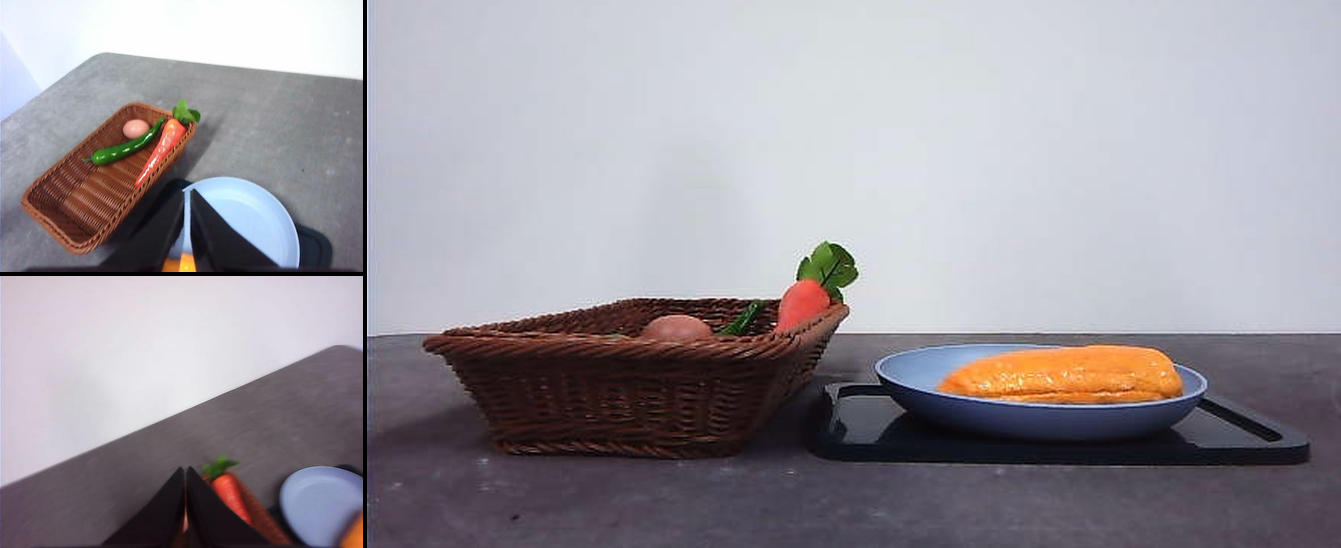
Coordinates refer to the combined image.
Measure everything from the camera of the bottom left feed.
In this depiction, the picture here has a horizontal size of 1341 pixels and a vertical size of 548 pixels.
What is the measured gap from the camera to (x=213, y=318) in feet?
2.312

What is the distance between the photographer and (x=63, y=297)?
0.515 meters

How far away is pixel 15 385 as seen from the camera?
55.1cm

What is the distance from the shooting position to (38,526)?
56.4cm

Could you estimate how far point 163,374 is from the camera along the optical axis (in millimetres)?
717

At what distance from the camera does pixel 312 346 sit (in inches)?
38.70

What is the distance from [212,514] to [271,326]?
0.848 metres

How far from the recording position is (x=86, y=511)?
1.913ft

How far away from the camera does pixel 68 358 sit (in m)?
0.574

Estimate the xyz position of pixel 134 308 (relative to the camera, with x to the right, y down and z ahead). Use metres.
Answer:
(-0.118, -0.238, 0.590)

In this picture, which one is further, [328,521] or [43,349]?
[43,349]

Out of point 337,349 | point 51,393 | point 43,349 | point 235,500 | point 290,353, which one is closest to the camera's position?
point 235,500

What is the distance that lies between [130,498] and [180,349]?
40.2 centimetres

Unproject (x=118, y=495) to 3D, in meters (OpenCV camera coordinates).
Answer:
(-0.157, 0.196, 0.606)

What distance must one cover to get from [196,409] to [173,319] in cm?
29.6

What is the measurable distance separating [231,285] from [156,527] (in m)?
0.723

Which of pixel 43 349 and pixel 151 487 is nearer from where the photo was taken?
pixel 43 349

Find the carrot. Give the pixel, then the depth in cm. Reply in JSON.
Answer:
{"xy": [229, 494], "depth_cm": 48.9}
